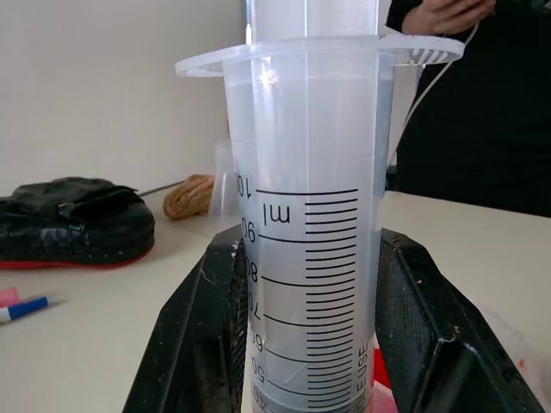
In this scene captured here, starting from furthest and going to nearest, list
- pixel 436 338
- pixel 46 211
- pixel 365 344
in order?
pixel 46 211 > pixel 365 344 > pixel 436 338

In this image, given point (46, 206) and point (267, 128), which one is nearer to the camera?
point (267, 128)

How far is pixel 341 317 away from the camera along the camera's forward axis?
80 millimetres

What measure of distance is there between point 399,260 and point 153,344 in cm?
5.1

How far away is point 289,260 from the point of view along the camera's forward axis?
0.075 metres

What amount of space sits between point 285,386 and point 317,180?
0.055m

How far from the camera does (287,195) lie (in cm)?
7.1

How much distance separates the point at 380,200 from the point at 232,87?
41mm

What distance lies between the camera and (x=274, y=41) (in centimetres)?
6.6

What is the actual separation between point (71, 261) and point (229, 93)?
16.16 inches

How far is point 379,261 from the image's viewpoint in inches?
3.30

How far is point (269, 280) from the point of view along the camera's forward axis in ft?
0.262

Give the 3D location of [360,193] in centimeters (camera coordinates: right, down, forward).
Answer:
(1.8, -0.3, 7.2)

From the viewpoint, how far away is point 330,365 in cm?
8.3

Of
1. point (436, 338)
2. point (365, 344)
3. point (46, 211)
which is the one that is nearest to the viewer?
point (436, 338)

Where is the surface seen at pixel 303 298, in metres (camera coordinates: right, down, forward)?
(0.007, 0.021, 0.077)

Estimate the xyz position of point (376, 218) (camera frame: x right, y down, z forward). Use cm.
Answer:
(2.3, 0.3, 7.7)

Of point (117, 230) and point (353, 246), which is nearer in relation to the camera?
point (353, 246)

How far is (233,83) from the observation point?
2.87 inches

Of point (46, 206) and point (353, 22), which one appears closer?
point (353, 22)

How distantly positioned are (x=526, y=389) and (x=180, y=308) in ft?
0.197

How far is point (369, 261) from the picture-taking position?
3.11 inches

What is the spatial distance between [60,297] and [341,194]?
39.5 centimetres
